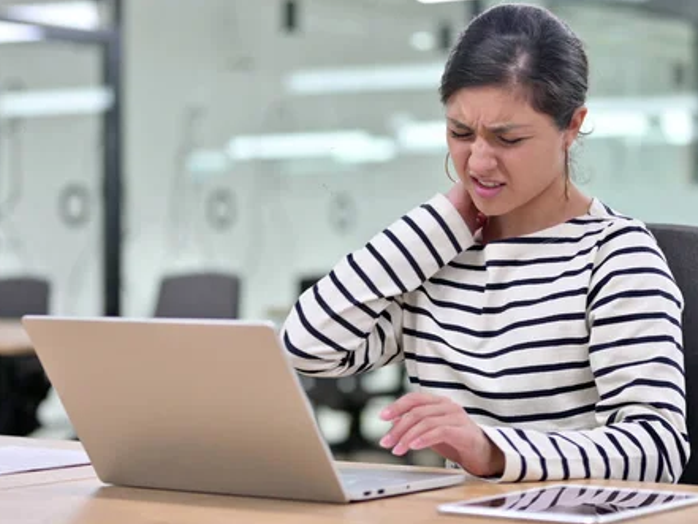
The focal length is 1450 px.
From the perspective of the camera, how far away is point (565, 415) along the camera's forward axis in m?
1.83

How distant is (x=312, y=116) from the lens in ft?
21.9

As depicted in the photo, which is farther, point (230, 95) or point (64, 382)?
point (230, 95)

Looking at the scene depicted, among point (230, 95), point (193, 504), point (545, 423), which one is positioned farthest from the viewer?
point (230, 95)

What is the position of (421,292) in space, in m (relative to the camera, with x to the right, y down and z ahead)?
(0.10, 0.04, 2.00)

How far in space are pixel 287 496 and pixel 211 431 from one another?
0.10 meters

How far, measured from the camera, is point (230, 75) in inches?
270

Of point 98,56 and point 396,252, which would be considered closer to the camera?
point 396,252

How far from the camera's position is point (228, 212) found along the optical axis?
6.92 meters

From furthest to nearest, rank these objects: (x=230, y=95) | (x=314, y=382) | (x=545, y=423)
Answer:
(x=230, y=95), (x=314, y=382), (x=545, y=423)

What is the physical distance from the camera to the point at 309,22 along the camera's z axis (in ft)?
21.9

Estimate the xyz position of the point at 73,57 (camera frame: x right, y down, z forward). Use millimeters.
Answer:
(-1317, -976, 6899)

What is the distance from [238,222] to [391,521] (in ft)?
18.5

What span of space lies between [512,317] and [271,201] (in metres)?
4.97

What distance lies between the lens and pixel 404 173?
20.8ft

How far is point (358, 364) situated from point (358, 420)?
4.16 m

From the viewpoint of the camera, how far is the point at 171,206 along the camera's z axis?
23.0 ft

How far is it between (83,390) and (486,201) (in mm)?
601

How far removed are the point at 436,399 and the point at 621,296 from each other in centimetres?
34

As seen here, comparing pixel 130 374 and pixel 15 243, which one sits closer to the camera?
pixel 130 374

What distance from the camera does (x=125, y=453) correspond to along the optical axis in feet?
5.10

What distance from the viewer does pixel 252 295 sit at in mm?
6930

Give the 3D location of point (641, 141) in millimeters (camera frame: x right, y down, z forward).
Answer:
(1128, -463, 5575)
